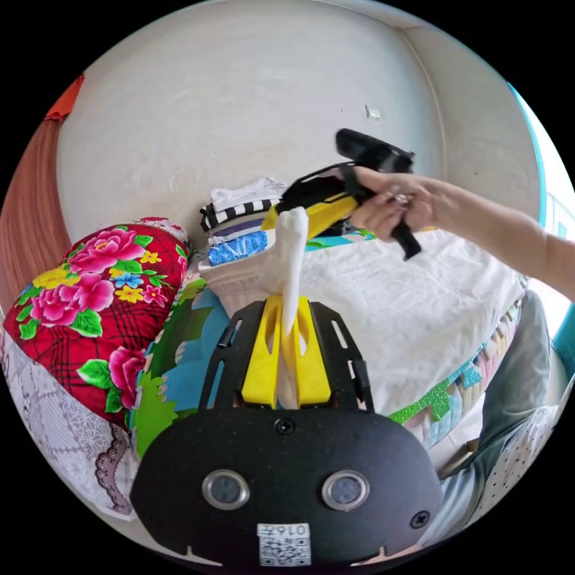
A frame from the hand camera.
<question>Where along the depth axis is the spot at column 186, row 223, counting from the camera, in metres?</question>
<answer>0.938m or so.</answer>
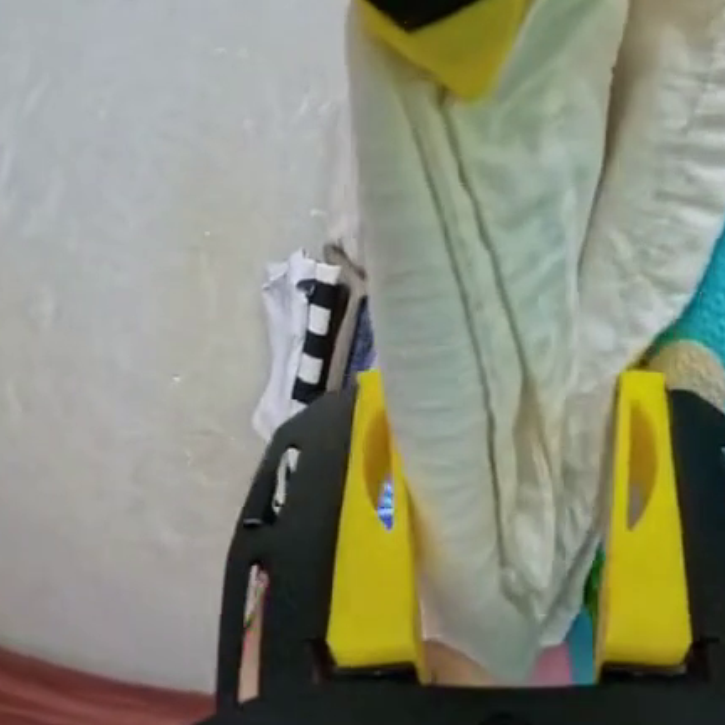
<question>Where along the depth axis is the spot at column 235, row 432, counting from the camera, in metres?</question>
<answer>1.323m or so.</answer>
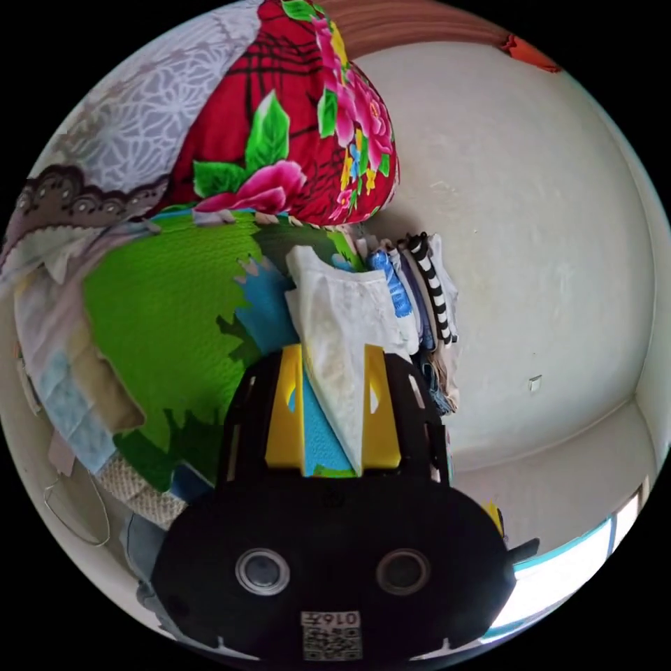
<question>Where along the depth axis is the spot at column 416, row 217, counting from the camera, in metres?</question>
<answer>0.884m or so.</answer>
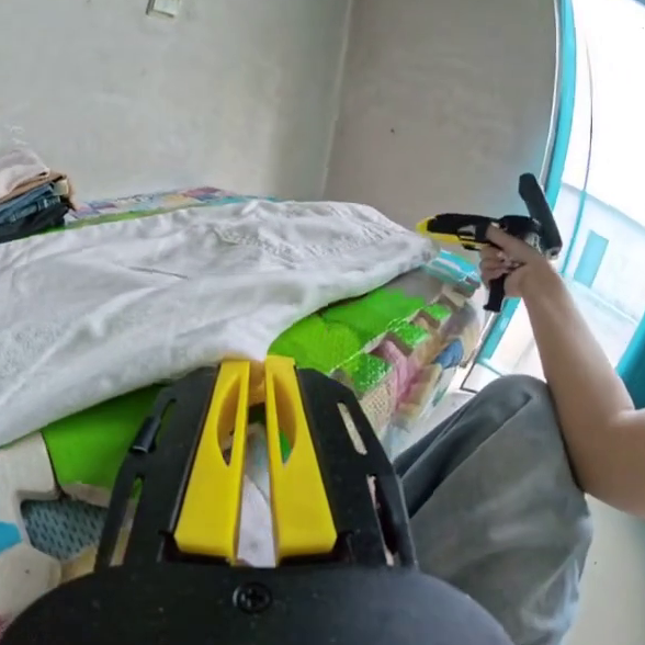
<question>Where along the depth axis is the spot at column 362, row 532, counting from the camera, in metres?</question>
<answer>0.060m or so.</answer>
